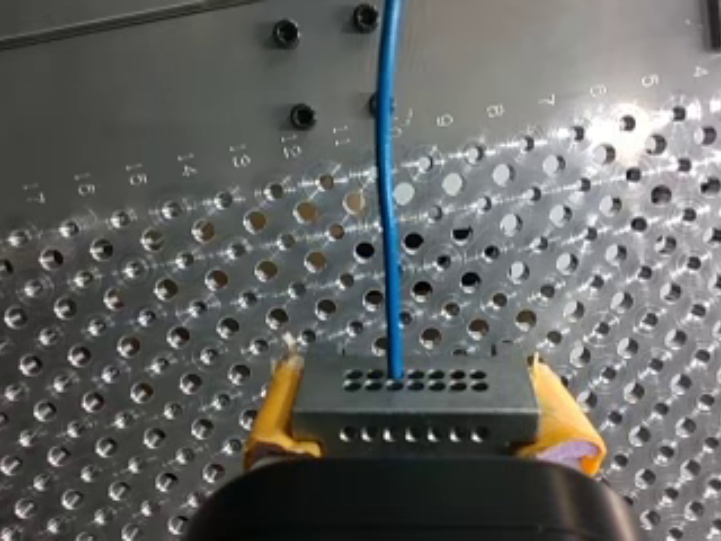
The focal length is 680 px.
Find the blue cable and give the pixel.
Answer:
(388, 192)

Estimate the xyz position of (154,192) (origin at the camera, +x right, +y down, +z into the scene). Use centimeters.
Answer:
(-7.9, -3.0, 26.9)

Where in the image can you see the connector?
[417, 404]

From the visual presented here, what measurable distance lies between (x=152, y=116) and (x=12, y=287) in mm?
88

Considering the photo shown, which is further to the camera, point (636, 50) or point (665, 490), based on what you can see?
point (665, 490)

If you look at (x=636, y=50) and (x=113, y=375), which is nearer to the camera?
(x=636, y=50)

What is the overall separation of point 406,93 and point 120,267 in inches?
5.14

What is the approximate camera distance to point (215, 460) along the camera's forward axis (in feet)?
0.945

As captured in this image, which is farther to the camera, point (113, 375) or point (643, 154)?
point (113, 375)

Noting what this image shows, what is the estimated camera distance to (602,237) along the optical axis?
0.269m

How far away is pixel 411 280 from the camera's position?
0.897 feet

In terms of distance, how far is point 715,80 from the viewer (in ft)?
0.844

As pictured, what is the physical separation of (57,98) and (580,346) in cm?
22.6

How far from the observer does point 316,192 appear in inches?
10.56

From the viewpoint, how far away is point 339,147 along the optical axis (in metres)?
0.265

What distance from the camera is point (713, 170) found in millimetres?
263

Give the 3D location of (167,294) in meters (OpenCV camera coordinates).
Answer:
(-0.077, 0.010, 0.280)

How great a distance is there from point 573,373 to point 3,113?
0.244 m

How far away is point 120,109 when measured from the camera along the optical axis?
26.4 centimetres
